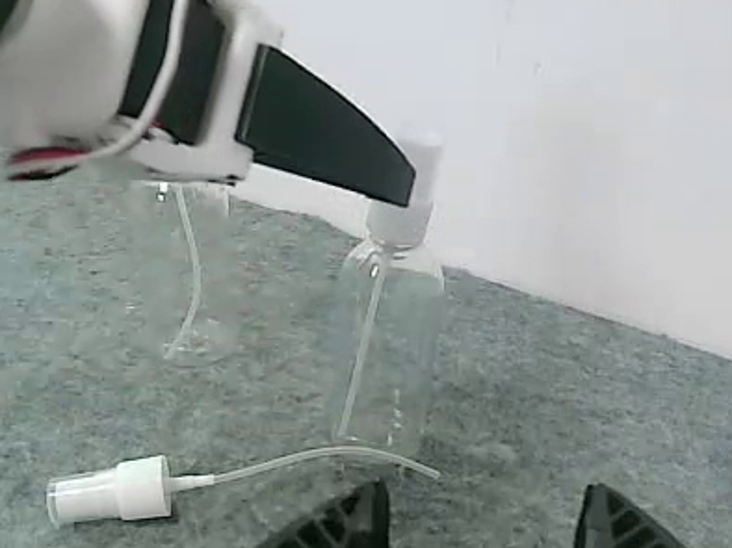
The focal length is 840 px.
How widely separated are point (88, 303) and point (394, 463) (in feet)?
0.578

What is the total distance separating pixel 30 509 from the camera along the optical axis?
0.306 metres

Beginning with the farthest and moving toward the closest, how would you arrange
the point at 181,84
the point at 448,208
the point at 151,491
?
the point at 448,208, the point at 151,491, the point at 181,84

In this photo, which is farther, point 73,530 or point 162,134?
point 73,530

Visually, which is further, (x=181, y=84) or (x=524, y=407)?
(x=524, y=407)

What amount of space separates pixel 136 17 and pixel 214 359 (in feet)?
0.695

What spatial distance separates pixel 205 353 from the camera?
37.8 centimetres

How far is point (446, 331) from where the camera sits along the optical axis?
1.308ft

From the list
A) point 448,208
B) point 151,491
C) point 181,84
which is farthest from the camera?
point 448,208

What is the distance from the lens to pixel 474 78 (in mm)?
425

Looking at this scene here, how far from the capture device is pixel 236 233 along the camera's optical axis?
46.6 centimetres

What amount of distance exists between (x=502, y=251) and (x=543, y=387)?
11.1 centimetres

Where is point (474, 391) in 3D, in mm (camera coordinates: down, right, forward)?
(51, 47, 362)

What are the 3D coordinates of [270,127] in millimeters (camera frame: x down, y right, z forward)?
(-35, -23, 207)

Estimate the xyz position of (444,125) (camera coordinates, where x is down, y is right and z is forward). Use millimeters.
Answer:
(-78, 42, 446)

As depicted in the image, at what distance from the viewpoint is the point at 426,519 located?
0.299 m

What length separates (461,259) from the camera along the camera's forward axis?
1.549 ft

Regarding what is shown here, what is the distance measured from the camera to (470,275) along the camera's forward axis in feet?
1.450

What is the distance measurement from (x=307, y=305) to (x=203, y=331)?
5.2 centimetres

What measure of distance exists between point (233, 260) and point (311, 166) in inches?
9.07

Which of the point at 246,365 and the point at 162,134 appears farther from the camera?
the point at 246,365

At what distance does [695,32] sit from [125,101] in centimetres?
26.4

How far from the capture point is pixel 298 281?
1.411 feet
